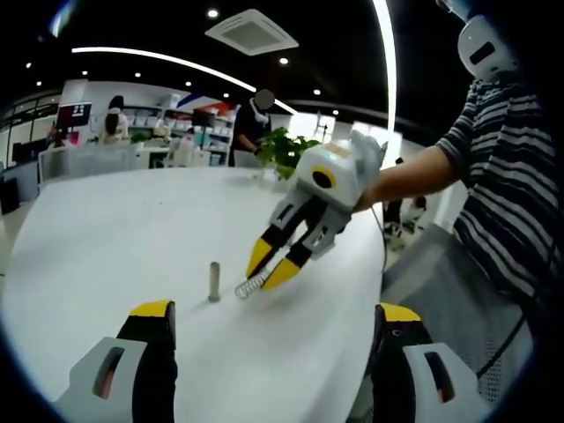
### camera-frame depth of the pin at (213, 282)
20.6 cm

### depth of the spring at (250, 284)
20.3 cm

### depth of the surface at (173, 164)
247.4 cm

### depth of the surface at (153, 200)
48.8 cm

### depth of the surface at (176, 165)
250.0 cm

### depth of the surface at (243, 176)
116.4 cm

